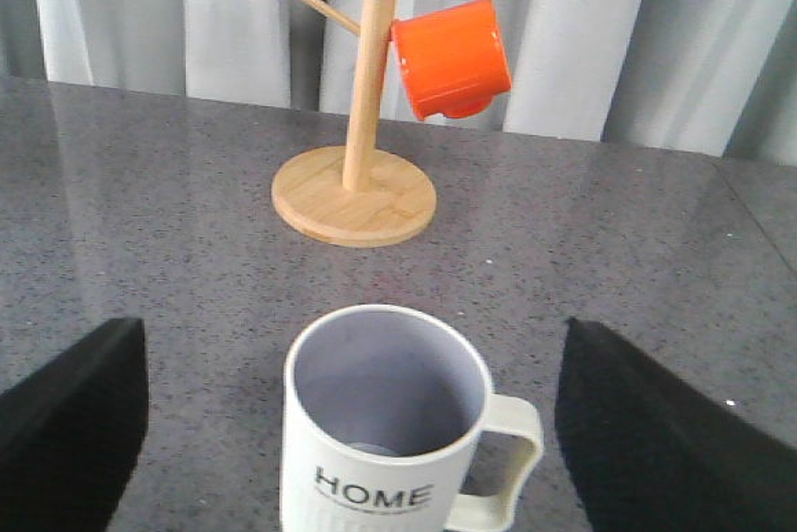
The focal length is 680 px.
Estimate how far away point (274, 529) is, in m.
0.316
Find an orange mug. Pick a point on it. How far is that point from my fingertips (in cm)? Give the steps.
Where the fingertips would meet: pixel (370, 391), depth ≈ 11.7 cm
Orange mug: pixel (450, 48), depth ≈ 44.5 cm
Forward = object depth - fingertip depth = 44.5 - 11.7 = 32.8 cm
Right of the fingertips ≈ 6.1 cm
Down from the fingertips ≈ -13.4 cm
Total distance = √(forward² + right² + down²) = √(32.8² + 6.1² + (-13.4)²) = 36.0 cm
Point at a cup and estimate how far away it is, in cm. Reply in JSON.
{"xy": [390, 399], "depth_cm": 32.9}
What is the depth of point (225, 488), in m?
0.330
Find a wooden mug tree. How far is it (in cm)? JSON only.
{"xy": [355, 193], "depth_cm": 53.0}
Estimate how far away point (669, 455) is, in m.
0.075
